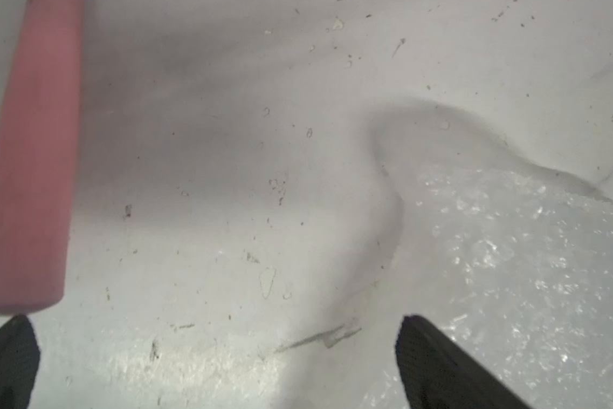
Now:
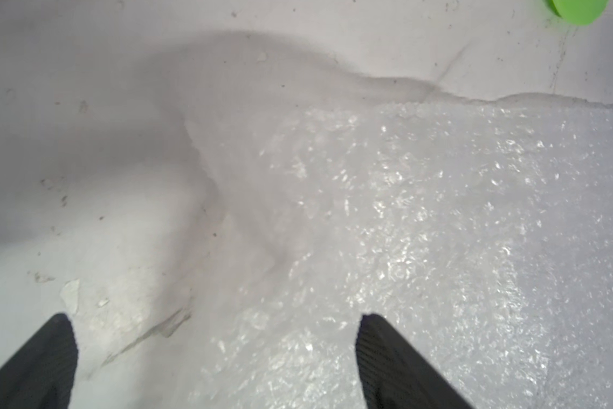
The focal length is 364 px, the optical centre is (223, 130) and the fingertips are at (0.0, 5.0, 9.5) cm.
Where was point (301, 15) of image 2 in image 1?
[481, 98]
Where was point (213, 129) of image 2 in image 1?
[397, 173]
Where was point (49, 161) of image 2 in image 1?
[278, 167]
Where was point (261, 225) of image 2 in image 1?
[422, 271]
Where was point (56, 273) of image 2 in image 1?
[262, 258]
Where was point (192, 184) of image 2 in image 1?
[373, 217]
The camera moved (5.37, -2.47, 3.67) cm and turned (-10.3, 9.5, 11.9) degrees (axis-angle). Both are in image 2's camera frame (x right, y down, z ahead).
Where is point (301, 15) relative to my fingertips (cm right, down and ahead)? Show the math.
Match in image 1: (481, 98)
Lens distortion: small
With the camera's turn undone = (481, 98) rotated by (10.3, -9.5, -11.9) degrees = (391, -8)
Disparity in x = 391 - 301 = 90 px
Pixels from centre = 391 - 223 = 168 px
Depth = (focal length * move right - pixels from centre * move ahead) / disparity = (364 * 5.37 - 168 * 3.67) / 90 = (1954.68 - 616.56) / 90 = 1338.12 / 90 = 14.9 cm
Right of the camera ~ 3.1 cm
Down from the camera ~ -4.4 cm
From the fingertips = (right, down, depth) - fingertips = (3.1, -4.4, 14.9) - (0.0, 5.0, 9.5) = (3.1, -9.4, 5.4) cm
If I closed now, would that point be between the fingertips? no
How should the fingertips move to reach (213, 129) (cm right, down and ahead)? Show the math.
Match in image 1: (397, 173)
Lens distortion: small
With the camera's turn undone = (397, 173) rotated by (10.3, -9.5, -11.9) degrees = (327, 78)
Disparity in x = 327 - 213 = 114 px
Pixels from centre = 327 - 223 = 104 px
Depth = (focal length * move right - pixels from centre * move ahead) / disparity = (364 * 5.37 - 104 * 3.67) / 114 = (1954.68 - 381.68) / 114 = 1573 / 114 = 13.8 cm
Right of the camera = (x - centre x) * depth / focal length = (213 - 223) * 13.8 / 364 = -0.4 cm
Down from the camera = (y - centre y) * depth / focal length = (129 - 130) * 13.8 / 364 = 0.0 cm
From the fingertips = (right, down, depth) - fingertips = (-0.4, 0.0, 13.8) - (0.0, 5.0, 9.5) = (-0.4, -5.0, 4.3) cm
If I closed now, would that point be between the fingertips? no
